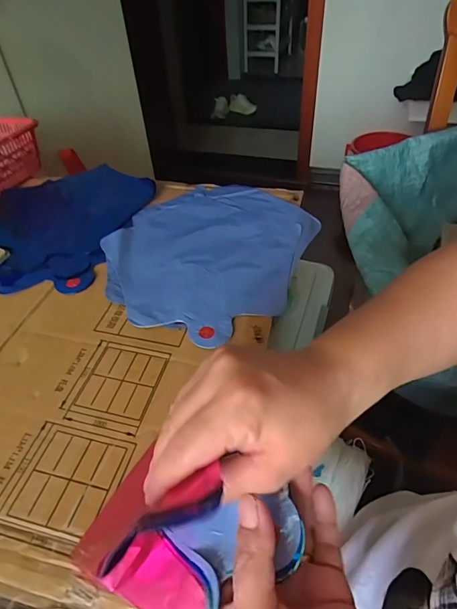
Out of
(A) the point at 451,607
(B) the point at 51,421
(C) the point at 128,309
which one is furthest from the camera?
(C) the point at 128,309

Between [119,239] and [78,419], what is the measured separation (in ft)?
0.81

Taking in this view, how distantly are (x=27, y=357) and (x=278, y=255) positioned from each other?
28.6 centimetres

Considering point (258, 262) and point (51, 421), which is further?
point (258, 262)

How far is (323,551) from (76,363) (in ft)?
0.84

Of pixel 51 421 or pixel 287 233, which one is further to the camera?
pixel 287 233

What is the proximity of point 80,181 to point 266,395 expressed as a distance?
22.57 inches

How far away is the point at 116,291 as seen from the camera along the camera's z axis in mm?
431

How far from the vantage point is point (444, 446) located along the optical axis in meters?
0.60

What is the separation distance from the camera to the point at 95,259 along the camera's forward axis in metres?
0.48

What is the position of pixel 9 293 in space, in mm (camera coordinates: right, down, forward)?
(-248, -12, 448)

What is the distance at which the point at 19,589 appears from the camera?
0.809 ft

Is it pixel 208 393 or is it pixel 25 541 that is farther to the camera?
pixel 25 541

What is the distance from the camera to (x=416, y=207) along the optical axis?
691 millimetres

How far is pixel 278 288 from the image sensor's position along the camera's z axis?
1.413 feet

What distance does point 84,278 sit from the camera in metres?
0.45

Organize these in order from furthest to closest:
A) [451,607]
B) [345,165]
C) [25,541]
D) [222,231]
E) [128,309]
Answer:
[345,165], [222,231], [128,309], [25,541], [451,607]

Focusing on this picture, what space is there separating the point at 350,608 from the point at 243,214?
43.4 centimetres

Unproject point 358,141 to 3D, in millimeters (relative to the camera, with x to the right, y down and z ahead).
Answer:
(651, -819, 1995)

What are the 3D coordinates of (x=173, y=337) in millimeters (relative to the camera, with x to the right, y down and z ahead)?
(-53, 32, 385)

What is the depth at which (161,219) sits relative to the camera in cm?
53.2

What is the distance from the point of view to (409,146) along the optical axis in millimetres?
673

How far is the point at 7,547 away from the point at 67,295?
24.3cm
